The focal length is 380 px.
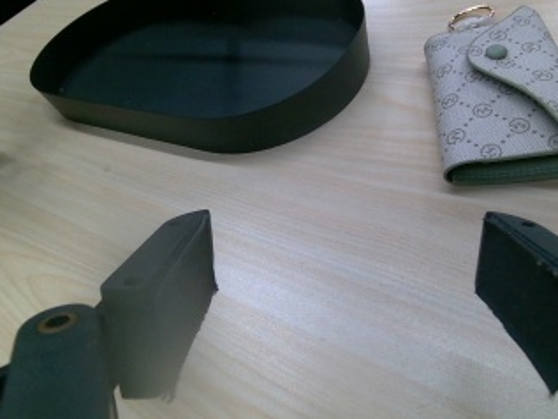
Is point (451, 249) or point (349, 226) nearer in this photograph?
point (451, 249)

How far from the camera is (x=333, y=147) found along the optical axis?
0.217 meters

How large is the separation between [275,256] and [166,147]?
126mm

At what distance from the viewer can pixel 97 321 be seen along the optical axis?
0.066 metres

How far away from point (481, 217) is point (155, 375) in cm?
14.8

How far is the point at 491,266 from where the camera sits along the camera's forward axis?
3.45 inches

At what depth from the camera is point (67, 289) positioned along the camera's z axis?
0.215m

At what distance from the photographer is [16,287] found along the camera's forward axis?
0.749ft

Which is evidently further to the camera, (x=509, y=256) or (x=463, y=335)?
(x=463, y=335)

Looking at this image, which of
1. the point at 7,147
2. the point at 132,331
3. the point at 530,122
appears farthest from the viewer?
the point at 7,147

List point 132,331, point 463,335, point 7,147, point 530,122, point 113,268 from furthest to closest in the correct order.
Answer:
point 7,147, point 113,268, point 530,122, point 463,335, point 132,331

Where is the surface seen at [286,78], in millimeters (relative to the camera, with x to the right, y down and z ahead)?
(6, -91, 266)

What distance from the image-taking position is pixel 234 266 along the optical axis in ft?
0.623

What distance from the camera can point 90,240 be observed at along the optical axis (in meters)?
0.233

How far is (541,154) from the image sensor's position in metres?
0.153

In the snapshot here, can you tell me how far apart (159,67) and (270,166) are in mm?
172

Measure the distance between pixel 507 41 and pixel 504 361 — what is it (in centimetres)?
15.7

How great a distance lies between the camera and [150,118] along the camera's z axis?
0.815 feet

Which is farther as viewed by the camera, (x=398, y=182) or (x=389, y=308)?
(x=398, y=182)

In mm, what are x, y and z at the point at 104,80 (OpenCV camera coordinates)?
(-152, -114, 349)

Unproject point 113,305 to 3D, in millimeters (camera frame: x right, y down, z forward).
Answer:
(-28, 16, 67)

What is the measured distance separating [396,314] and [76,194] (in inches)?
8.60
